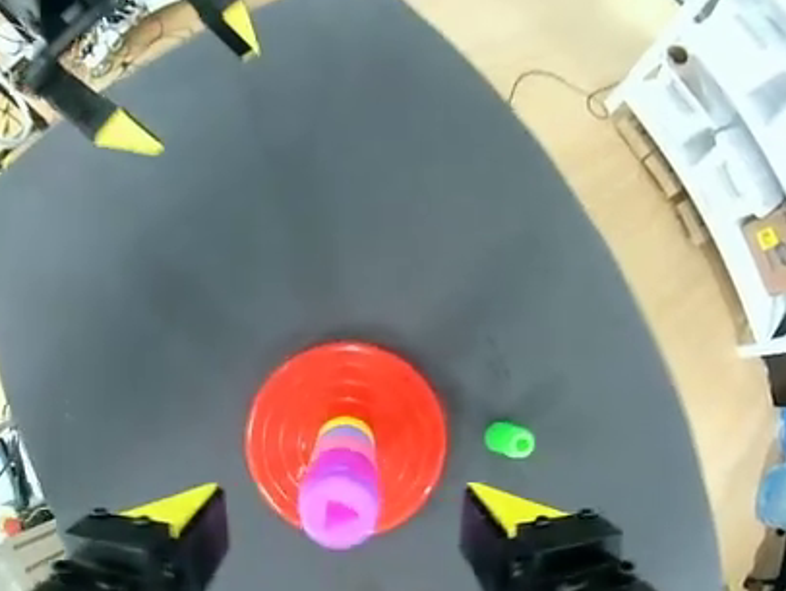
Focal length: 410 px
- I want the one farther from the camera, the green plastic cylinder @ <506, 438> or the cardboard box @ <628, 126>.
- The cardboard box
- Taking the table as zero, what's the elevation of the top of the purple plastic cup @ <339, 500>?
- 20.8 cm
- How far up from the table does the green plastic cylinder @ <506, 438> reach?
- 5.1 cm
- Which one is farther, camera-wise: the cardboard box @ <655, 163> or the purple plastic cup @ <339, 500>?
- The cardboard box
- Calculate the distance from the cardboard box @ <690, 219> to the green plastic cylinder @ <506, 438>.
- 142.8 cm
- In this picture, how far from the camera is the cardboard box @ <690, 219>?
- 107.3 cm
